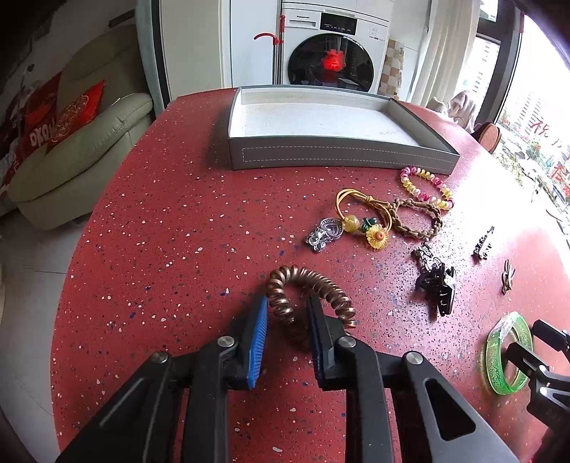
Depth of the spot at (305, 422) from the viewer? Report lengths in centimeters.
9 centimeters

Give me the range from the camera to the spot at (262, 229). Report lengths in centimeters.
17 centimeters

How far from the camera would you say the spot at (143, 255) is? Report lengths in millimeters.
148 millimeters

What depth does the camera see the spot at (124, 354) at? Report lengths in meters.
0.10 meters

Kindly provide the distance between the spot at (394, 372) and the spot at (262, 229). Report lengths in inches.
5 inches

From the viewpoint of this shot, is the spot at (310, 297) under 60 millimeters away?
no

